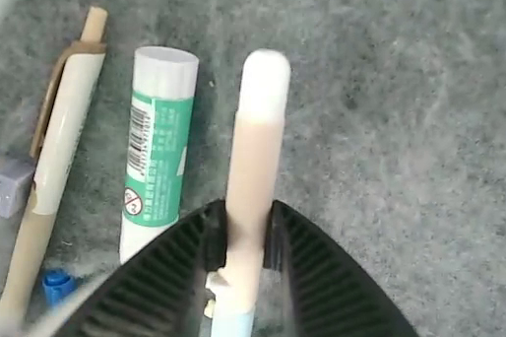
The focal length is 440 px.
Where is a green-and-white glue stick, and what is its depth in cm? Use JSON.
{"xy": [154, 149], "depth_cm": 14.5}
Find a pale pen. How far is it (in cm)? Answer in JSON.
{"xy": [256, 124], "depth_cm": 11.7}
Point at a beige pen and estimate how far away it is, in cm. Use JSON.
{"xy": [56, 157], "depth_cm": 15.6}
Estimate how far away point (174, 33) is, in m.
0.150
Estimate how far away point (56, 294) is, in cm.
17.7
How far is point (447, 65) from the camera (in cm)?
15.1
